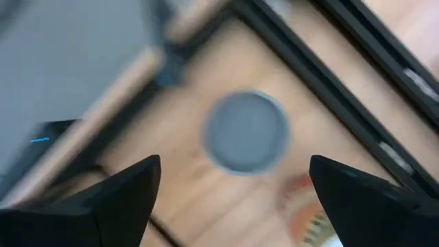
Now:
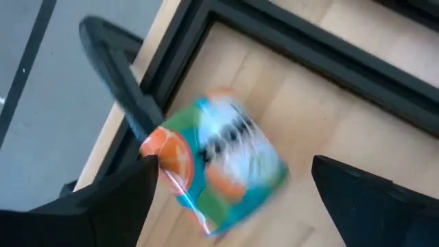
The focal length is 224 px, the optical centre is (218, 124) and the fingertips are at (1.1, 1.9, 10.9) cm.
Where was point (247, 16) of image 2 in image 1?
[257, 16]
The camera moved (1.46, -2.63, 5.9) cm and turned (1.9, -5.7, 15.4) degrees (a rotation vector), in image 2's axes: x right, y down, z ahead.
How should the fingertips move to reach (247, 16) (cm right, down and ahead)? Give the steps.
Match in image 1: (257, 16)
Lens distortion: small
With the camera's turn undone = (257, 16) rotated by (-1.9, 5.7, -15.4) degrees = (250, 14)
Parallax in x = 250 − 247 = 3 px, too small to triangulate
Depth by eye ≈ 14.6 cm
Right of the camera = (x − centre x) × depth ÷ focal length = (247 − 218) × 14.6 ÷ 224 = 1.9 cm
Down from the camera = (y − centre y) × depth ÷ focal length = (16 − 124) × 14.6 ÷ 224 = -7.0 cm
Offset = (right, down, depth) − fingertips = (1.9, -7.0, 14.6) − (1.1, 1.9, 10.9) = (0.8, -8.9, 3.7) cm
Would the fingertips close on that exact spot? no
